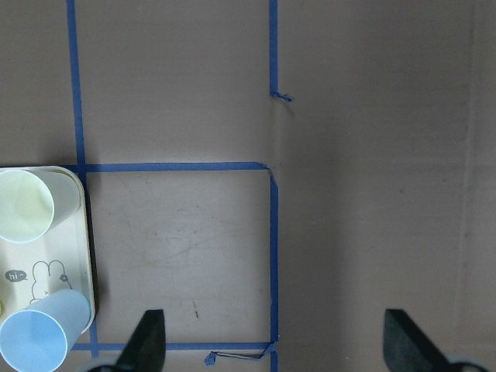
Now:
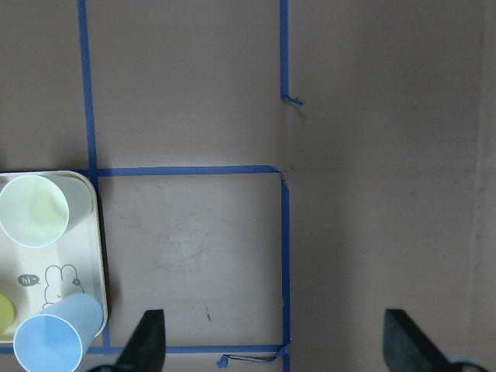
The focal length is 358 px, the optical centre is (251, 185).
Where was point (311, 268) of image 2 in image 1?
[299, 265]
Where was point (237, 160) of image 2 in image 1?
[226, 156]
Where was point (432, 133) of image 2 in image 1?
[420, 131]
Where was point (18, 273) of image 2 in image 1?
[5, 268]
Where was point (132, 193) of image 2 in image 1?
[120, 189]
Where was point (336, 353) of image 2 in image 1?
[324, 350]
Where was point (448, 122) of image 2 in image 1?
[437, 120]
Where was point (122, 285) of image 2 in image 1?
[110, 281]
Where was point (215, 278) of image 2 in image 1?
[203, 275]
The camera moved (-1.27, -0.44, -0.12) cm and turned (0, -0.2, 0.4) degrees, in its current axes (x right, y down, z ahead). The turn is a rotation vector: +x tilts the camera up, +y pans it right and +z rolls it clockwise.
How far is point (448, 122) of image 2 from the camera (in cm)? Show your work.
Same point in image 1: (437, 120)
Lens distortion: small
Corrected for the turn = (437, 120) rotated by (0, 0.2, -0.4) degrees = (438, 119)
Parallax in x = 438 - 448 = -10 px
Pixels from centre = 438 - 251 = 187 px
Depth = (focal length × move right - pixels from centre × move ahead) / parallax = (358 × (-1.27) - 187 × (-0.12)) / (-10) = (-454.66 - (-22.44)) / (-10) = -432.22 / (-10) = 43.2 cm
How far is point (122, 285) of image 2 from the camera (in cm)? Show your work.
Same point in image 1: (110, 281)
Lens distortion: small
Corrected for the turn = (110, 281) rotated by (0, 0.2, -0.4) degrees = (112, 282)
Parallax in x = 112 - 122 = -10 px
Pixels from centre = 112 - 251 = -139 px
Depth = (focal length × move right - pixels from centre × move ahead) / parallax = (358 × (-1.27) - (-139) × (-0.12)) / (-10) = (-454.66 - 16.68) / (-10) = -471.34 / (-10) = 47.1 cm
